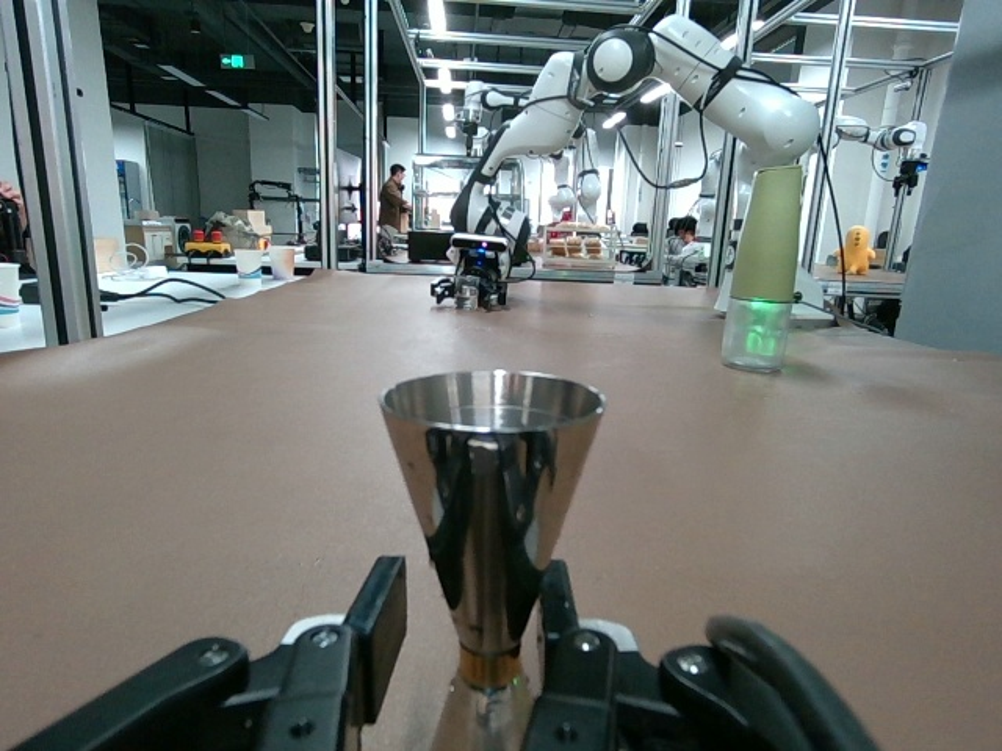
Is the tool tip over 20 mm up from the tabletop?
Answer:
yep
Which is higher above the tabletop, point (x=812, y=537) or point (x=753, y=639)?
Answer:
point (x=753, y=639)
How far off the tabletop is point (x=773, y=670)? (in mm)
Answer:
87
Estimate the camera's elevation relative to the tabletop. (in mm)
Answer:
154
